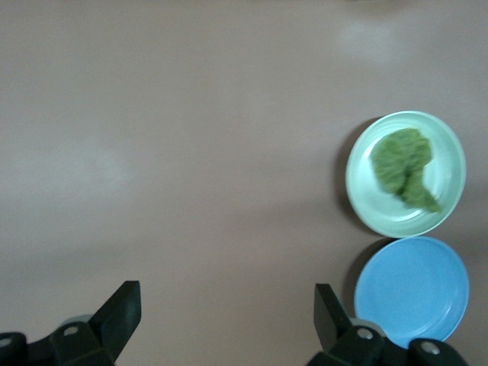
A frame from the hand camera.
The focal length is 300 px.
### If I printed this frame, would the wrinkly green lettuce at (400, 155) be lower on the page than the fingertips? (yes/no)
No.

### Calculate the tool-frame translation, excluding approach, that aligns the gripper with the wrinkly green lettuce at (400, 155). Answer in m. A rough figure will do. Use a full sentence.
To center the wrinkly green lettuce at (400, 155) on the tool axis, the gripper moves 0.25 m right and 0.08 m up.

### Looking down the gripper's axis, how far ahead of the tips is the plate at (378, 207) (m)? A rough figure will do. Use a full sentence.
In the pointing direction, the distance still to close between the jaws and the plate at (378, 207) is 0.31 m.

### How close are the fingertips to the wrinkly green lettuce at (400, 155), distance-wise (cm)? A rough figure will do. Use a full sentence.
Right now, the wrinkly green lettuce at (400, 155) is 41 cm from the gripper tips.

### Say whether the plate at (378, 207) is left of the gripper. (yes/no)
No.

